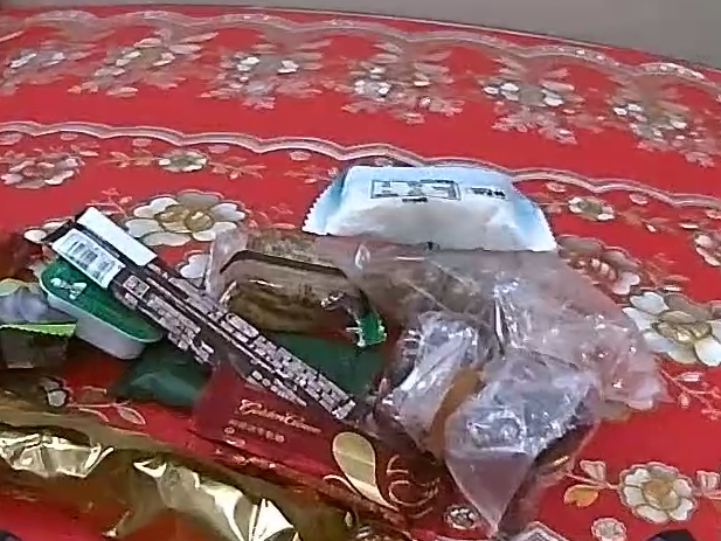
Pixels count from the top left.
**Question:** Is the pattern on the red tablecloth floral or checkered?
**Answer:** The tablecloth has a floral pattern.

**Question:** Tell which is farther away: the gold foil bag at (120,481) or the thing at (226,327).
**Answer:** the thing at (226,327)

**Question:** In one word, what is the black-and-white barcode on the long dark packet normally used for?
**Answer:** Scanning

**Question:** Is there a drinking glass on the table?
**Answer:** No, there isn't.

